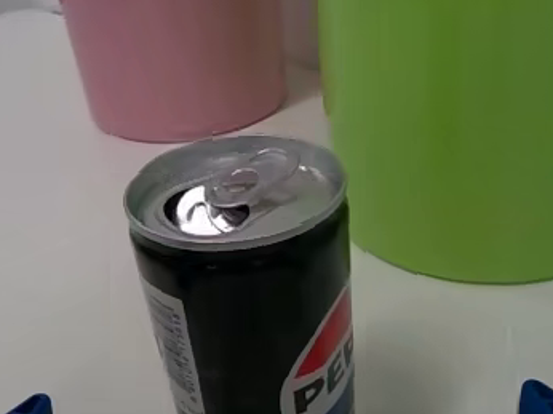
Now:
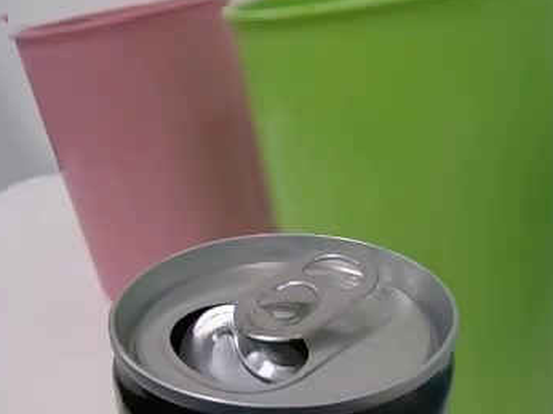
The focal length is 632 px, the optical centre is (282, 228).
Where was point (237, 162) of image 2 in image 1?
out of view
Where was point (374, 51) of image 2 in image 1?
out of view
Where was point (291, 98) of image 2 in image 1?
out of view
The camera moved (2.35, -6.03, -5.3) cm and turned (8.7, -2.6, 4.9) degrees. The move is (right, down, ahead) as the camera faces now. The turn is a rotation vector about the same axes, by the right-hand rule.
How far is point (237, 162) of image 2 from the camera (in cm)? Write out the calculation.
In image 1: out of view, so can't triangulate
Depth by eye ≈ 46.9 cm
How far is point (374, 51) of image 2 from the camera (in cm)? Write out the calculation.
In image 1: out of view, so can't triangulate
Depth by eye ≈ 23.0 cm
